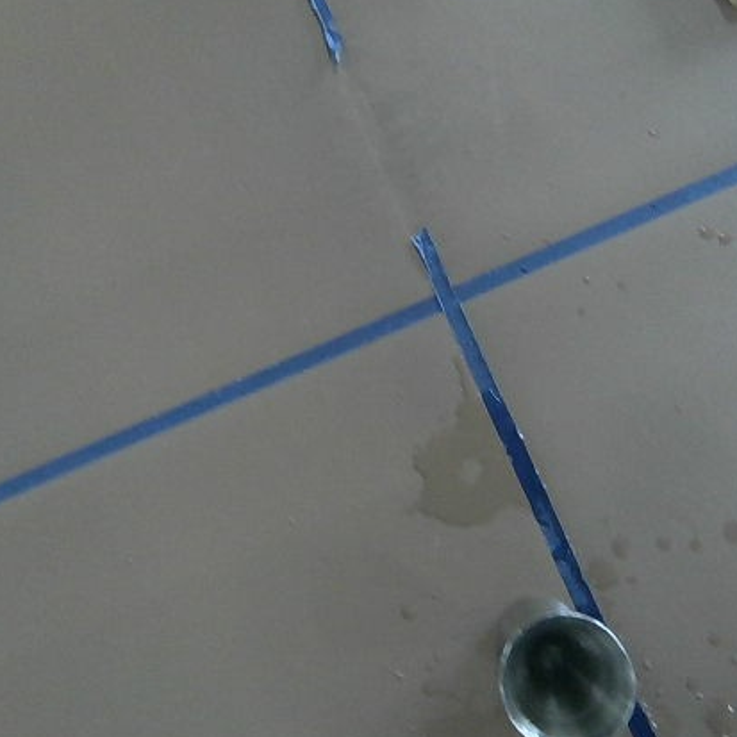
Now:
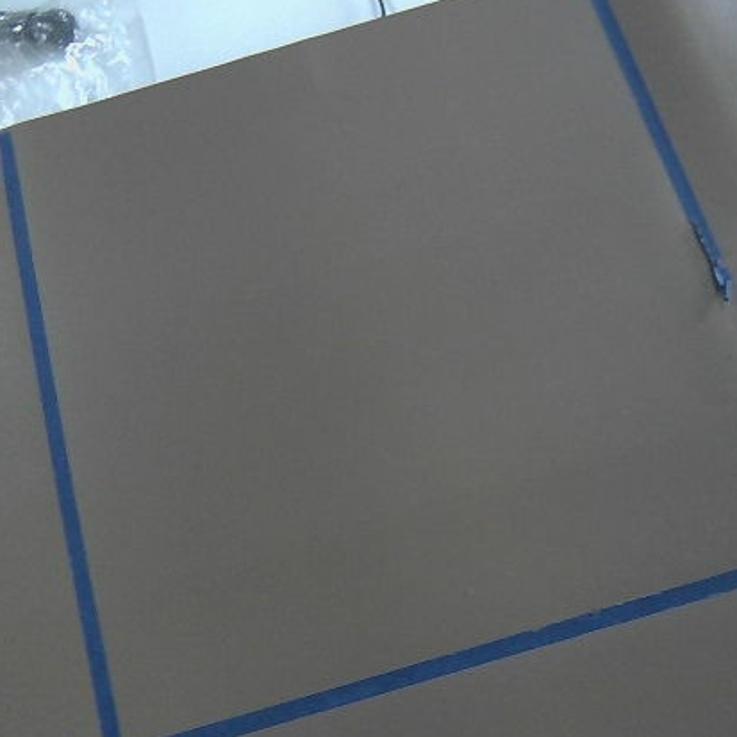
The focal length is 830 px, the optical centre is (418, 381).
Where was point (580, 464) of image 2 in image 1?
[195, 246]
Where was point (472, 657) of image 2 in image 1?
[92, 446]
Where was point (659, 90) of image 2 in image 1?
out of view
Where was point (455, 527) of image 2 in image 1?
[72, 322]
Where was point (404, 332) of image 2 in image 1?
[15, 135]
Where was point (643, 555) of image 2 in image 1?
[258, 328]
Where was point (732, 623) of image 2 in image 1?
[345, 383]
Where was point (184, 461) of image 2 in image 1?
out of view
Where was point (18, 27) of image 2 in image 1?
out of view
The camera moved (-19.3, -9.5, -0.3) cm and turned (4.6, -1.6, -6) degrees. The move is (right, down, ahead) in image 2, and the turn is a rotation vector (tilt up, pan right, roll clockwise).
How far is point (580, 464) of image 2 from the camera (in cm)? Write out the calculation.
Match in image 1: (195, 246)
Lens distortion: small
With the camera's turn undone = (195, 246) rotated by (-4.6, 1.6, 6) degrees = (233, 293)
Parallax in x = 233 - 580 = -347 px
Pixels from centre = 233 - 418 = -185 px
Depth = (focal length * move right - pixels from centre * move ahead) / parallax = (830 * (-19.3) - (-185) * (-0.3)) / (-347) = (-16019 - 55.5) / (-347) = -16074.5 / (-347) = 46.3 cm
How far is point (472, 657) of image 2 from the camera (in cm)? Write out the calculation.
Match in image 1: (92, 446)
Lens distortion: small
With the camera's turn undone = (92, 446) rotated by (-4.6, 1.6, 6) degrees = (108, 479)
Parallax in x = 108 - 472 = -364 px
Pixels from centre = 108 - 418 = -310 px
Depth = (focal length * move right - pixels from centre * move ahead) / parallax = (830 * (-19.3) - (-310) * (-0.3)) / (-364) = (-16019 - 93) / (-364) = -16112 / (-364) = 44.3 cm
